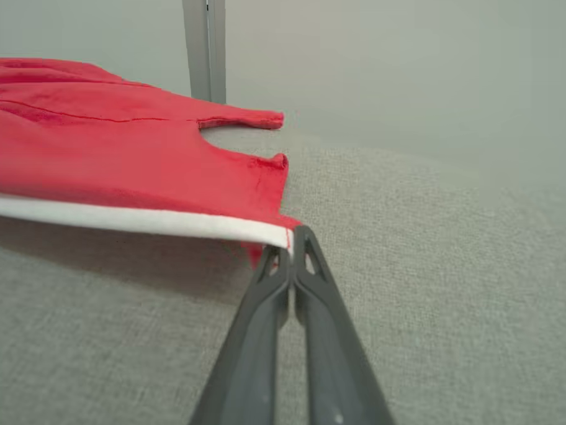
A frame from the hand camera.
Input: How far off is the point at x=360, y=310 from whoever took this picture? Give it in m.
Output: 0.148 meters
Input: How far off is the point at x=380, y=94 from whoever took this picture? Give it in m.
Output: 0.530 meters
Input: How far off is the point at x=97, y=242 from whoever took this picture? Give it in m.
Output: 0.157 meters
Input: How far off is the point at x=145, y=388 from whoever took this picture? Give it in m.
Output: 0.111 meters
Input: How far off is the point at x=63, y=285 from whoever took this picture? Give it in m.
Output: 0.137 meters
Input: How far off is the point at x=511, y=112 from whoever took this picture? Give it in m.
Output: 0.502 meters
